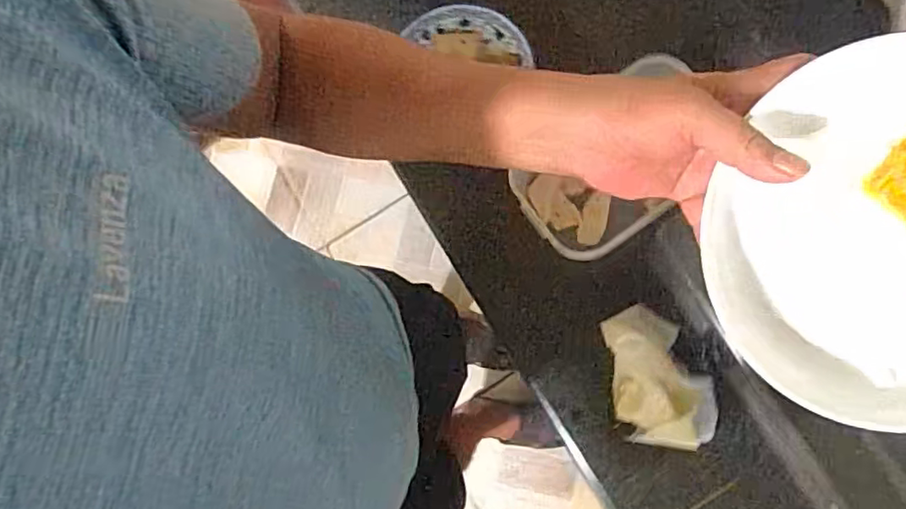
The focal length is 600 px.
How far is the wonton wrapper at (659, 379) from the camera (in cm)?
67.7
